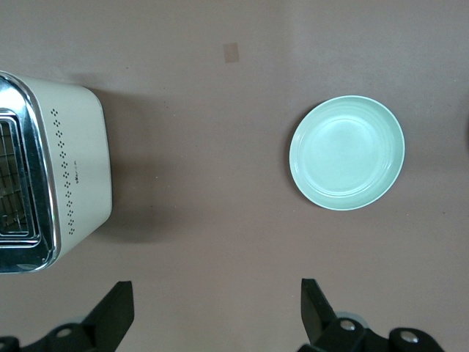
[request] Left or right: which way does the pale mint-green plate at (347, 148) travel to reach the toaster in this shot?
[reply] left
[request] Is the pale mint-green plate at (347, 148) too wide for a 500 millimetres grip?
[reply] no
